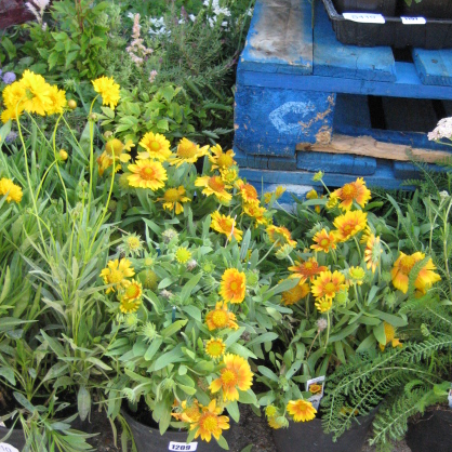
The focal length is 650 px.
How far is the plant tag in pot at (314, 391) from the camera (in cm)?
157.1
